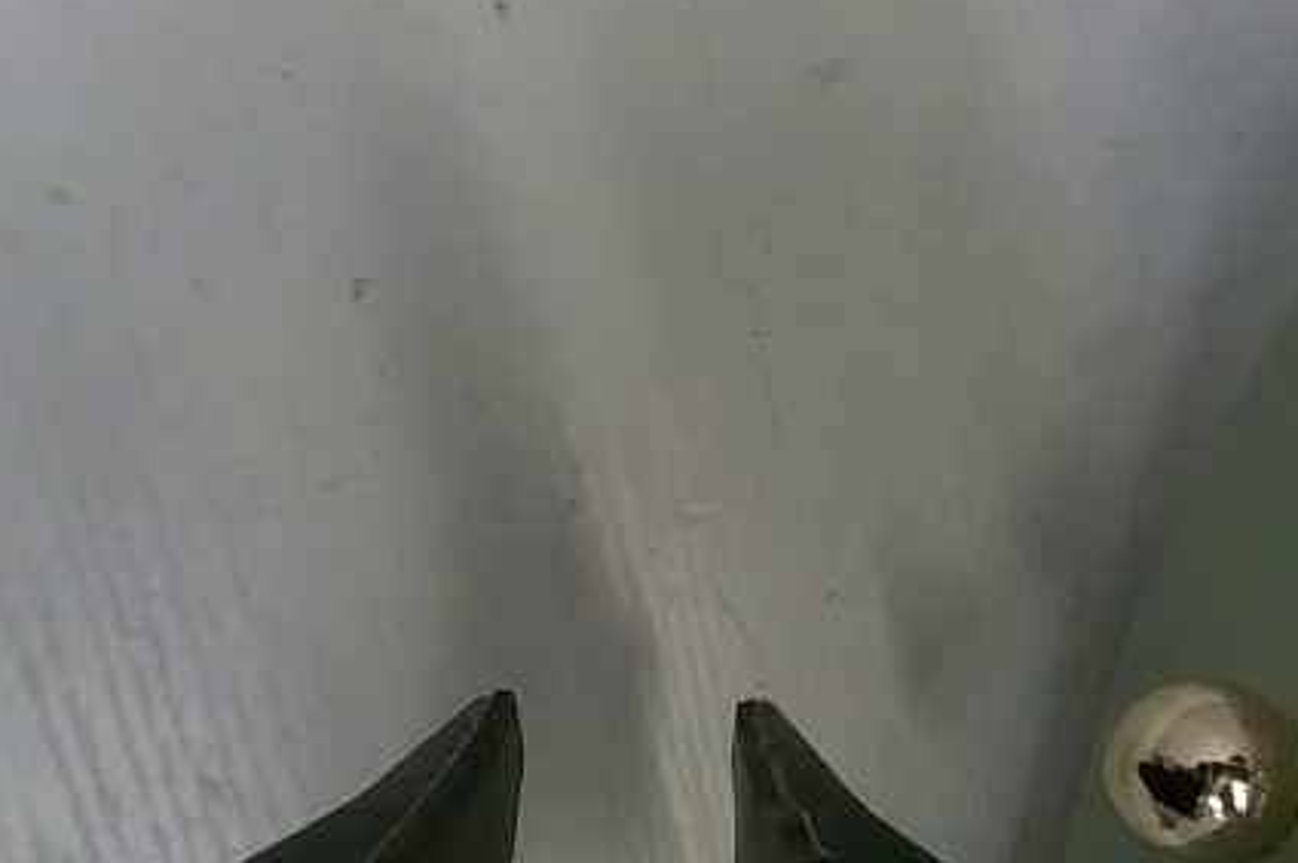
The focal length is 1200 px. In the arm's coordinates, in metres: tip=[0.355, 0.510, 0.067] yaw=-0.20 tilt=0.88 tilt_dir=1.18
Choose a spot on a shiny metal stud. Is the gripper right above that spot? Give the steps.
Shiny metal stud: pixel (1201, 757)
Going straight down, the gripper lands at: (581, 689)
Gap right in the image ≈ 0.065 m
Gap up in the image ≈ -0.003 m
Image right, in the arm's axes = (cos(yaw), sin(yaw)) = (cos(-0.20), sin(-0.20)) = (0.980, -0.199)
Image up, in the arm's axes = (-sin(yaw), cos(yaw)) = (0.199, 0.980)
Move = gap right * image right + gap up * image up = 0.065 * (0.980, -0.199) + (-0.003) * (0.199, 0.980) = (0.063, -0.016) m
New position = tip + move = (0.355, 0.510) + (0.063, -0.016) = (0.418, 0.494) m
Length of the move = sqrt(0.063^2 + (-0.016)^2) = 0.065 m
Lined up (within 0.02 m)? 0.065 >= 0.02, so no
